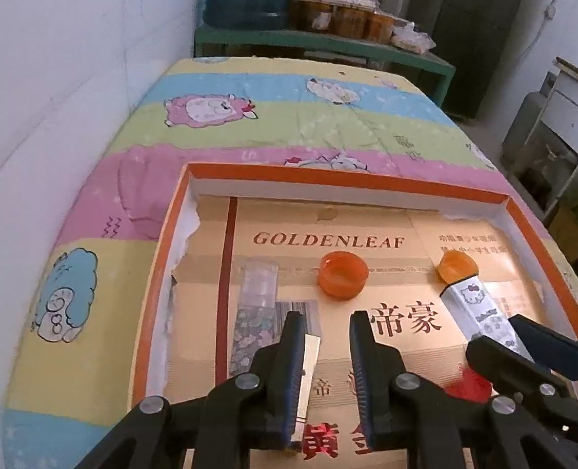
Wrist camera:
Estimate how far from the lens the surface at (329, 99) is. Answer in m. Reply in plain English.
Maybe 0.430 m.

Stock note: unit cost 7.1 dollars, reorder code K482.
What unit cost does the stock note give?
The unit cost is 7.1 dollars.

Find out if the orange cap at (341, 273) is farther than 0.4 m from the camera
No.

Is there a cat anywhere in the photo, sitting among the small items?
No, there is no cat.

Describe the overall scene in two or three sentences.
A shallow wood-coloured container with a reddish-orange rim holds several small items, including round orange ones and packets. It rests on a striped cloth with cartoon characters in pink, blue, yellow and green. Black gripper fingers reach in from the bottom, and a dark green table or bench stands in the background.

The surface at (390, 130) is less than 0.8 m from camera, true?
Yes.

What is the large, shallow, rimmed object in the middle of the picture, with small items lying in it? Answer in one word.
Tray

